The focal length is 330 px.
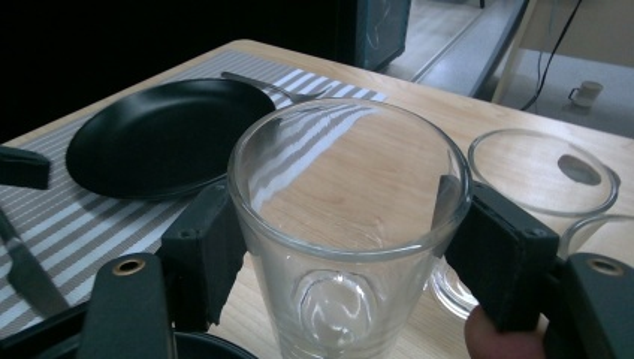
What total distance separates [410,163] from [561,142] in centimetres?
11.0

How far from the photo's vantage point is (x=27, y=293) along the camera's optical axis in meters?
0.232

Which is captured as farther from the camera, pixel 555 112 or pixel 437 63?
pixel 437 63

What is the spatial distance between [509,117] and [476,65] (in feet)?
6.044

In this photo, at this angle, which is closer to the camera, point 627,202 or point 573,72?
point 627,202

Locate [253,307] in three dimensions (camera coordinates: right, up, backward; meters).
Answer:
(-0.043, -0.088, -0.221)

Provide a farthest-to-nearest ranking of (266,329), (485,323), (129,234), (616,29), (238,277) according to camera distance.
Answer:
(616,29) → (129,234) → (238,277) → (266,329) → (485,323)

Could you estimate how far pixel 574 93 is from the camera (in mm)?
1618

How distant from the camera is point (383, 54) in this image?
1803 millimetres

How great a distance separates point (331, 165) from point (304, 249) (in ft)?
0.227

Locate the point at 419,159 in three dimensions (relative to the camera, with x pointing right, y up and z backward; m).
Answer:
(0.034, 0.007, -0.107)

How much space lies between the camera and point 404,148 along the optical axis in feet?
0.370

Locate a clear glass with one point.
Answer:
(347,225)

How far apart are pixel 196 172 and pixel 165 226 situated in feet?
0.204

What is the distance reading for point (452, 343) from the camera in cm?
20.0

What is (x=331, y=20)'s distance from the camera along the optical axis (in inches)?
52.79

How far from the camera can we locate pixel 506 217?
7.4 centimetres

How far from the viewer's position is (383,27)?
1681mm
